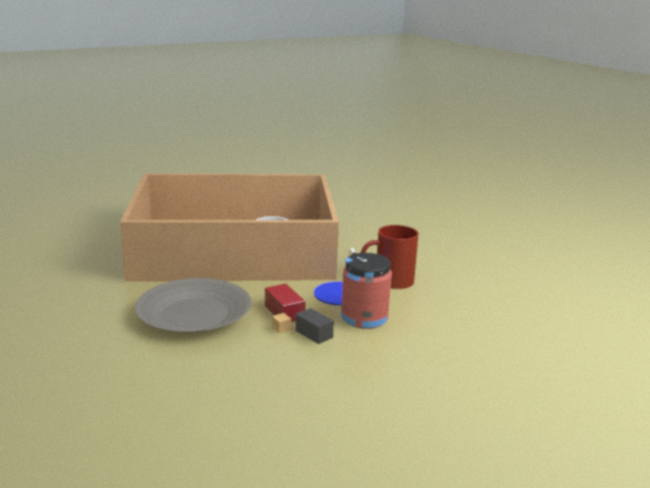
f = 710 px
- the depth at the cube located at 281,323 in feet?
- Close to 3.8 feet.
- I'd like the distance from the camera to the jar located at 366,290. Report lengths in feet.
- Its depth is about 3.8 feet.
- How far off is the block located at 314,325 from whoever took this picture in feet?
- Around 3.7 feet.
